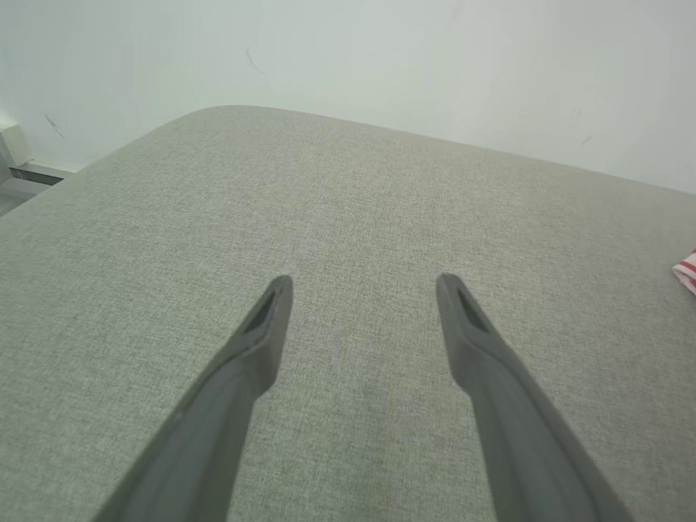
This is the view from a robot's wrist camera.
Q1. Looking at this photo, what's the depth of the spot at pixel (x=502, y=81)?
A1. 0.551 m

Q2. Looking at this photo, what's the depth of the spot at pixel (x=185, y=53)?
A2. 0.613 m

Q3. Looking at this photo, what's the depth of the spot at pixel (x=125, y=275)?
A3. 0.214 m

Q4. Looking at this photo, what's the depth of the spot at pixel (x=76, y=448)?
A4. 0.144 m

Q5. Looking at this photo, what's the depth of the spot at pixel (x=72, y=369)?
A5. 0.169 m

